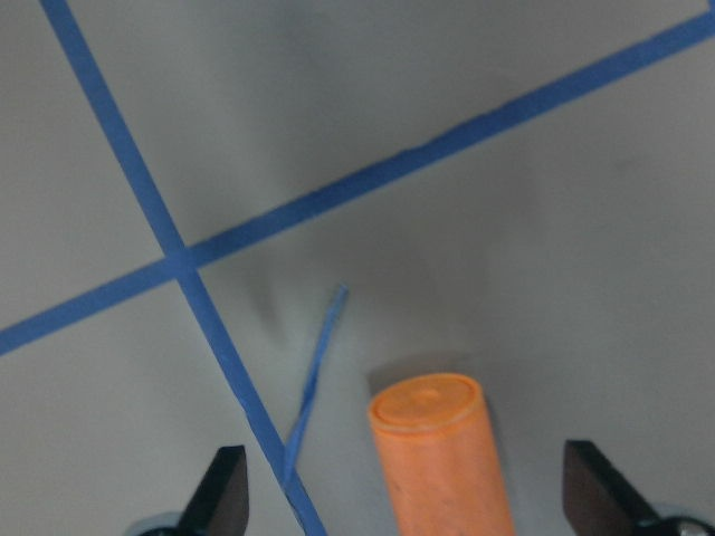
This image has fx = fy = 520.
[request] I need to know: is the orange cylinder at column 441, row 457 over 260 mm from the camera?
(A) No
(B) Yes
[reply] A
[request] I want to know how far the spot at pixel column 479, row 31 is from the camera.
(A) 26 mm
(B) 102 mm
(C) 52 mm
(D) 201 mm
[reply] D
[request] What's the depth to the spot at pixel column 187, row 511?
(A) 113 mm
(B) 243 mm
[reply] A
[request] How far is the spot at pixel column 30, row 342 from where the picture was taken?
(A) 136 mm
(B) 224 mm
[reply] B
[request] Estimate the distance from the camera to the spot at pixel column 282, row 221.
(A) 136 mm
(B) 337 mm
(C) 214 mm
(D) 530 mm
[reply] C
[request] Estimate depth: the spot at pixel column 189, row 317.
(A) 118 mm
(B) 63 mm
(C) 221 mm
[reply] C
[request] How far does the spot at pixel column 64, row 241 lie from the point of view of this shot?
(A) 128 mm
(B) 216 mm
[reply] B
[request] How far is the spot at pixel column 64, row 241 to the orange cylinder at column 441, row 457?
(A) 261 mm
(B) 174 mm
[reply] B
